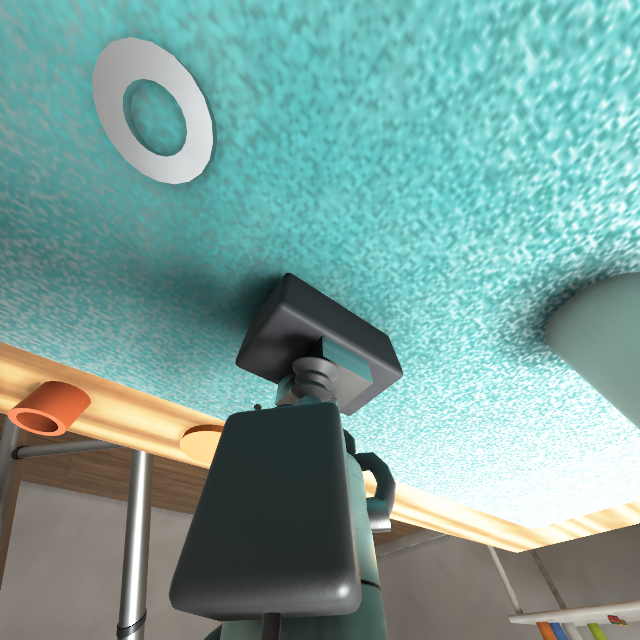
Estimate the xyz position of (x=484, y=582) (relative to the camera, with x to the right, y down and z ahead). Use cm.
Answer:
(159.3, 254.1, 228.5)

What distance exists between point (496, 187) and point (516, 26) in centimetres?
6.2

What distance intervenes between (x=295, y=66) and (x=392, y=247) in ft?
0.327

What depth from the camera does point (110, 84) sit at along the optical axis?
104 millimetres

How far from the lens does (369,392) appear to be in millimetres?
168

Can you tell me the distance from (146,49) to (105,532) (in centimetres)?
328.9

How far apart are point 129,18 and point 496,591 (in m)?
3.791

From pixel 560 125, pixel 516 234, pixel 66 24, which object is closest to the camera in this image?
pixel 66 24

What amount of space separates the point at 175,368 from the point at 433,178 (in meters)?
0.241

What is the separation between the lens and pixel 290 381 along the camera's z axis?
14.4 centimetres

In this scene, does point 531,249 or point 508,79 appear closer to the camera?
point 508,79

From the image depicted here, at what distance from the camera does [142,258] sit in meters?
0.154

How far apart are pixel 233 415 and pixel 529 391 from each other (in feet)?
0.962

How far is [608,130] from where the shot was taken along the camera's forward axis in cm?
12.0

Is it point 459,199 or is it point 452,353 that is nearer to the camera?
point 459,199

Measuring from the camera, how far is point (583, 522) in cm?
49.1

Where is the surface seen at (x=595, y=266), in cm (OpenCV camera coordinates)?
(18.9, -3.7, 16.2)

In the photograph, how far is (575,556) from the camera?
1.938 meters

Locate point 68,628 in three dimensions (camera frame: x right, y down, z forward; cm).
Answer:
(-177.3, 217.5, 166.4)

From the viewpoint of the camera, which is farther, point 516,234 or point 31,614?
point 31,614

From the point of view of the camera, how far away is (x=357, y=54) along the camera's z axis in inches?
4.09

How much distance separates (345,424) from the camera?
0.264 metres

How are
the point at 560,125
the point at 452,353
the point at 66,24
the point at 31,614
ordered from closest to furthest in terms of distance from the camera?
the point at 66,24 → the point at 560,125 → the point at 452,353 → the point at 31,614
